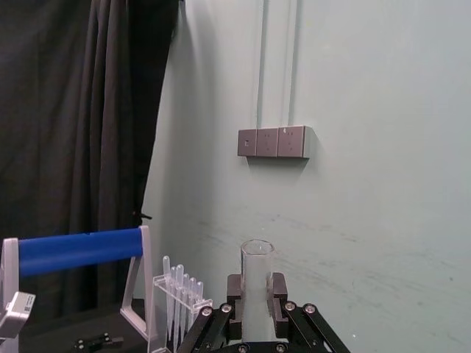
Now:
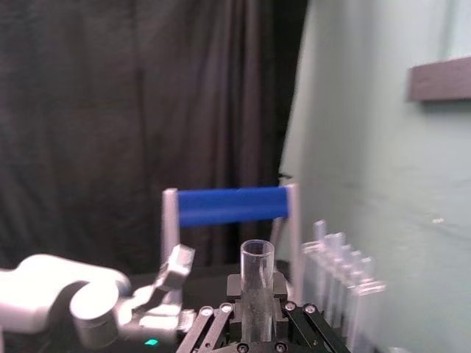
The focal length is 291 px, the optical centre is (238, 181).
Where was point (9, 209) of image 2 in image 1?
out of view
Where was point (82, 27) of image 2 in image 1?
out of view
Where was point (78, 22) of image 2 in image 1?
out of view
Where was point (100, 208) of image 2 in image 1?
out of view
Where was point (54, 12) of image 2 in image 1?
out of view
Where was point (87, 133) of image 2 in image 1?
out of view
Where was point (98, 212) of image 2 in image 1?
out of view
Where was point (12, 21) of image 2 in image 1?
out of view
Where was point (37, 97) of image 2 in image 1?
out of view
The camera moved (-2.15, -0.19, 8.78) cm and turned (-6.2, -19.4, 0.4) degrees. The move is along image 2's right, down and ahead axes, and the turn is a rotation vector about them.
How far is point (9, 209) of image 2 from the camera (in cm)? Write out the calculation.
Same point in image 1: out of view, so can't triangulate
Estimated depth ≈ 109.3 cm
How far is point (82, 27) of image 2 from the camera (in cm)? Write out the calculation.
Same point in image 1: out of view, so can't triangulate
Estimated depth ≈ 107.3 cm
